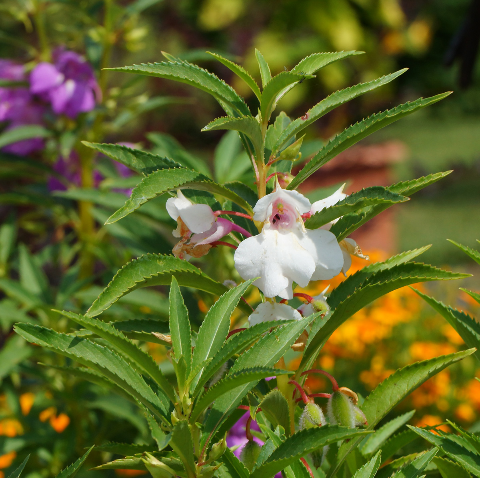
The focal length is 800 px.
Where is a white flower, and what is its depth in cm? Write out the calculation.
Position in the image: (286, 246)
Edges: (277, 183), (292, 296)
Apparent size = √((292 − 277)² + (296 − 183)²) = 114 px
True size ≈ 4.1 cm
Depth = focal length × true size / apparent size = 800 × 4.1 / 114 = 28.8 cm
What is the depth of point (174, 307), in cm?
28.4
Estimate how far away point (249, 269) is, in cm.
28.2
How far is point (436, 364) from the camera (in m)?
0.289
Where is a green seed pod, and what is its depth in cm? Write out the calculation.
Position in the image: (250, 454)
Edges: (249, 470), (253, 440)
Apparent size = √((253 − 249)² + (470 − 440)²) = 30 px
True size ≈ 1.2 cm
Depth = focal length × true size / apparent size = 800 × 1.2 / 30 = 32.0 cm
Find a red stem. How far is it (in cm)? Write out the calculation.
Position in the image: (233, 214)
Edges: (213, 211), (251, 216)
Apparent size = √((251 − 213)² + (216 − 211)²) = 38 px
True size ≈ 1.4 cm
Depth = focal length × true size / apparent size = 800 × 1.4 / 38 = 29.5 cm
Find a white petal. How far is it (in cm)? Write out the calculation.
Position in the image: (275, 262)
Edges: (235, 250), (340, 268)
Apparent size = √((340 − 235)² + (268 − 250)²) = 107 px
True size ≈ 3.8 cm
Depth = focal length × true size / apparent size = 800 × 3.8 / 107 = 28.4 cm
